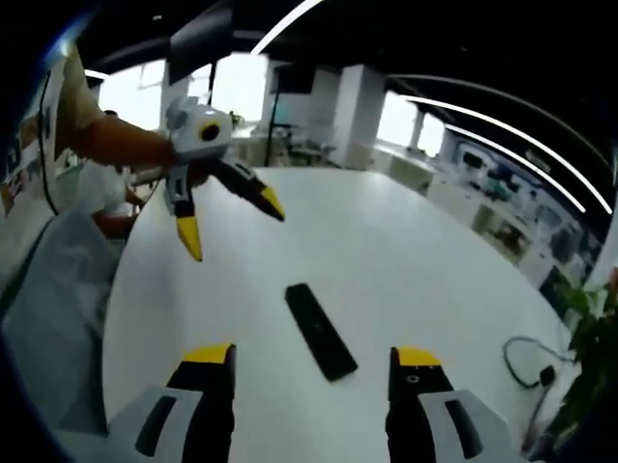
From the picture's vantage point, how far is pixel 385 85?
309.5 cm

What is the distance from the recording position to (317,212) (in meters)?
0.535

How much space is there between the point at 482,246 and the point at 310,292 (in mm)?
754

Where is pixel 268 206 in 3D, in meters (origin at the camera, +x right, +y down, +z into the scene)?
(-0.053, -0.051, 0.254)

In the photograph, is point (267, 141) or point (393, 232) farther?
point (267, 141)

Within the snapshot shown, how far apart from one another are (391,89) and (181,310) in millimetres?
4993

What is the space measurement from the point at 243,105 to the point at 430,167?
10.972 ft

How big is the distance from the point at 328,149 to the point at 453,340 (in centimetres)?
316.4

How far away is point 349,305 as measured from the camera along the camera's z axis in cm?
30.0

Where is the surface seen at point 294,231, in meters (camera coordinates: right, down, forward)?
(-0.034, -0.034, 0.445)

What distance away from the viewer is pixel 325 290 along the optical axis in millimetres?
318

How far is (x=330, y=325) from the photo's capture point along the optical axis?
253mm

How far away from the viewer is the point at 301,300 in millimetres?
280

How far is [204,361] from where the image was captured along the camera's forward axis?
79 mm

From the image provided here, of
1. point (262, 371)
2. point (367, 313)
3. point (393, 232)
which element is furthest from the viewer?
point (393, 232)

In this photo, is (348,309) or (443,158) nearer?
(348,309)

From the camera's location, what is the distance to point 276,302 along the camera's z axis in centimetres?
28.3

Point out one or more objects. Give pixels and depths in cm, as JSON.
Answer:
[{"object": "remote", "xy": [321, 331], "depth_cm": 24.3}]
